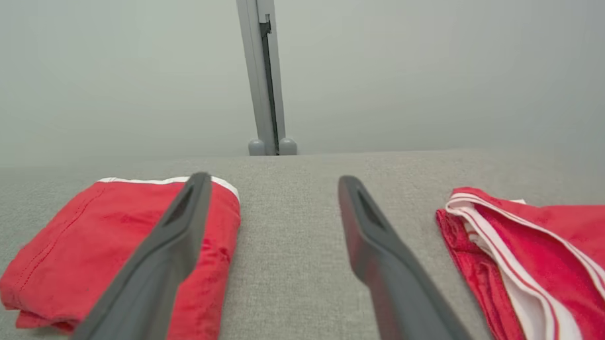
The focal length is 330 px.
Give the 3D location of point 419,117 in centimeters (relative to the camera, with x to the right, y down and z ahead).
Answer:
(23.4, -10.7, 67.0)

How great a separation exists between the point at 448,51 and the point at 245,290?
1.835ft

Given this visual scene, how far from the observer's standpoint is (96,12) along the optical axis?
23.40 inches

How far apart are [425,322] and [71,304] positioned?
213 mm

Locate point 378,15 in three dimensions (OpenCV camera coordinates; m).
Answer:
(0.132, -0.272, 0.574)

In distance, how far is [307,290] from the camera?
0.242 metres

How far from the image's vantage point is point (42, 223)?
324 millimetres

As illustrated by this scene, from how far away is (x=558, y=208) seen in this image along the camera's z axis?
11.05 inches

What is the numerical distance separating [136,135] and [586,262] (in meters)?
0.789

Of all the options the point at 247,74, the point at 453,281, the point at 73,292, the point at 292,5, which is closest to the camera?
the point at 73,292

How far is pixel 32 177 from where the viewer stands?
43.4 cm

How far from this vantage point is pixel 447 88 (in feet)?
2.081

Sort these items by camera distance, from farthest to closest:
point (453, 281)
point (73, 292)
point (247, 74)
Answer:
1. point (247, 74)
2. point (453, 281)
3. point (73, 292)

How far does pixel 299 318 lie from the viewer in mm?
223

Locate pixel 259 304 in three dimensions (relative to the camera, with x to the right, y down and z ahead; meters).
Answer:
(-0.032, 0.097, 0.233)

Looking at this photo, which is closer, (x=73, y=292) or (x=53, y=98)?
(x=73, y=292)

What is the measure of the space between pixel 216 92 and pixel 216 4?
0.169 m

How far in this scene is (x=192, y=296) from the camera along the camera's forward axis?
20.1cm

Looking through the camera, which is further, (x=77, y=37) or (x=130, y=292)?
(x=77, y=37)

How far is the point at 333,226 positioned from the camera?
0.299 meters

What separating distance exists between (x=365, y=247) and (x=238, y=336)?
0.560 feet

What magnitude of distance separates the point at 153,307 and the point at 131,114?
752mm

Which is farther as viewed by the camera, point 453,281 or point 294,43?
point 294,43
